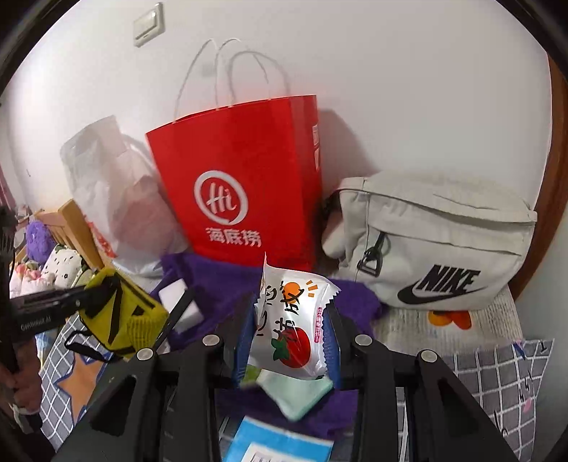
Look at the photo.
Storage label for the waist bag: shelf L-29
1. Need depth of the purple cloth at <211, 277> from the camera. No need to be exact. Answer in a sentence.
The distance between the lens and the purple cloth at <211, 277> is 37 centimetres.
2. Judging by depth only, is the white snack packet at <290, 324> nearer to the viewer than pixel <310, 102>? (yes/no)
Yes
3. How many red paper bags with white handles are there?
There is one red paper bag with white handles.
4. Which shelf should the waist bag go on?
It should go on shelf L-29.
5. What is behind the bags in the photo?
A plain, pale wall is behind them.
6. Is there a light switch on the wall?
Yes, there is a switch on the wall near the top left.
